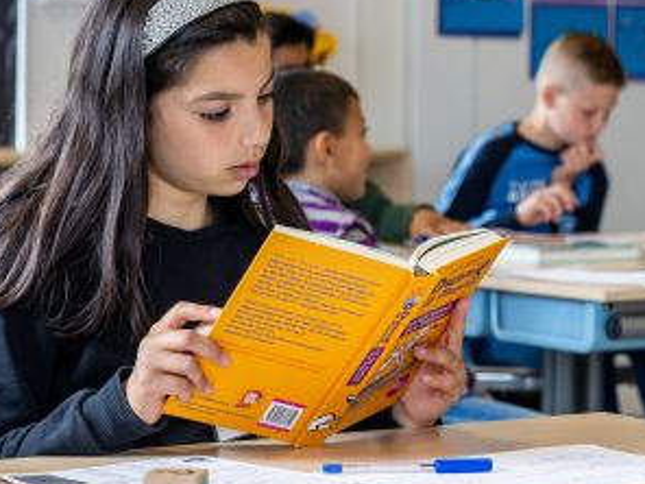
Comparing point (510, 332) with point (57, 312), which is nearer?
point (57, 312)

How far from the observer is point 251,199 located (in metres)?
2.61

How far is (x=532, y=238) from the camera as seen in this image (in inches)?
177

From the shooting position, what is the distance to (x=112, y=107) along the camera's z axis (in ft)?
7.90

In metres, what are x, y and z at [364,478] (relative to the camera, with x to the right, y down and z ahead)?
(0.04, 0.24, 2.04)

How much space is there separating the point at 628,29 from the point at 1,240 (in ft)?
15.3

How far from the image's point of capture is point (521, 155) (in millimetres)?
5192

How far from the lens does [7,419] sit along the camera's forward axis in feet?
7.55

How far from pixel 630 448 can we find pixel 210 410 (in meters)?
0.46

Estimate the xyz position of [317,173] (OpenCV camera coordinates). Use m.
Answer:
(-0.01, -0.14, 4.05)

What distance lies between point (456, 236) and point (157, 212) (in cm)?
41

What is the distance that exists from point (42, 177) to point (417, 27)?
13.1 ft

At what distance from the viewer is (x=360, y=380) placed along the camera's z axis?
2244 millimetres

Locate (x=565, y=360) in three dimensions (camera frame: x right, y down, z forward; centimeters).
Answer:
(54, 27, 456)

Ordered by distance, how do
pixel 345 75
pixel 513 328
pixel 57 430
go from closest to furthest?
pixel 57 430, pixel 513 328, pixel 345 75

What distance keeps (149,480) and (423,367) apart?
2.30 feet

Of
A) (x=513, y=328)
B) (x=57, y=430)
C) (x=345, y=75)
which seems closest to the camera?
(x=57, y=430)

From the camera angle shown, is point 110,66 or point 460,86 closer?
point 110,66

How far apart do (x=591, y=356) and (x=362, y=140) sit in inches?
31.0

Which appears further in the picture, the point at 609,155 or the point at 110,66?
the point at 609,155

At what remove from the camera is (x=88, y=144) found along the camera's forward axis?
241cm

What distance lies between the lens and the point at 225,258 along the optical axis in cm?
254

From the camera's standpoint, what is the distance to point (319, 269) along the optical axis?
6.90 ft
